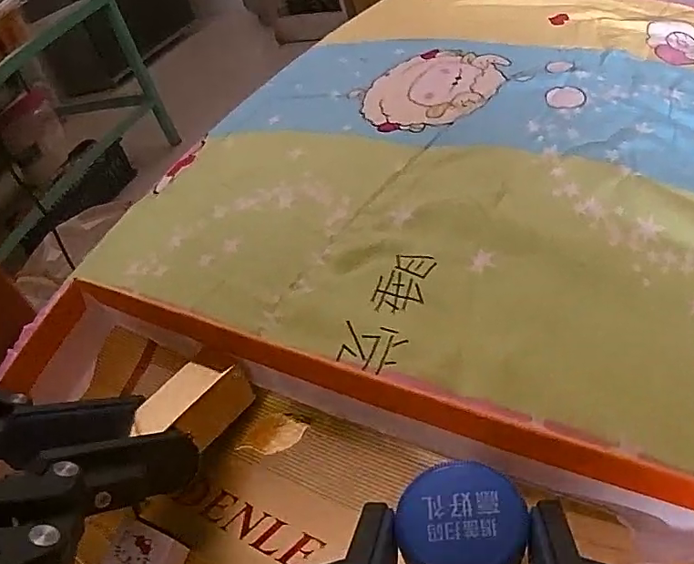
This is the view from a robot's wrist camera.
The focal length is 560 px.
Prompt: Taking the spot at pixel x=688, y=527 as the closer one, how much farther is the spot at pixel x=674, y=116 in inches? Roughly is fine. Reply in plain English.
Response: Around 5 inches, I think.

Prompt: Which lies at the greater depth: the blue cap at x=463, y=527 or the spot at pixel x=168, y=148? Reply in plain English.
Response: The farther one is the spot at pixel x=168, y=148.

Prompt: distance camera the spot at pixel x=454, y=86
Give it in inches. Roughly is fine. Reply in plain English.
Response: Its depth is about 12 inches.

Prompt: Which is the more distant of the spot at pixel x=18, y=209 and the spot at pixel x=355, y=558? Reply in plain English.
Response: The spot at pixel x=18, y=209 is farther.

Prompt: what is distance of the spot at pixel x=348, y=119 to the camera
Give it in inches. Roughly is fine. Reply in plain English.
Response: 12 inches from the camera.

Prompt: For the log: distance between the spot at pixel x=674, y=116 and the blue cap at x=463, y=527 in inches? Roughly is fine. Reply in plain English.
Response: Around 9 inches.

